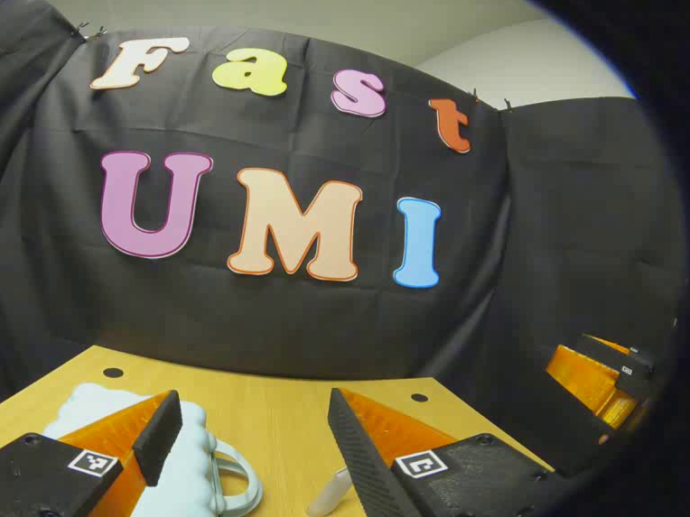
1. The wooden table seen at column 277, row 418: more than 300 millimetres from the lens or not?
yes
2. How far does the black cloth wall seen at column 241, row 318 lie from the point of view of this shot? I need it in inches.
26.2 inches
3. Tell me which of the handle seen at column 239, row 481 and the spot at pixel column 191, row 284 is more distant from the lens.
the spot at pixel column 191, row 284
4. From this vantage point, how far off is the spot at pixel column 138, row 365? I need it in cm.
56.7 centimetres
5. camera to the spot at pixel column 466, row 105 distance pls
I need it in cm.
95.9 centimetres
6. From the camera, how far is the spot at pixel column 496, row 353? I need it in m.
0.865 metres
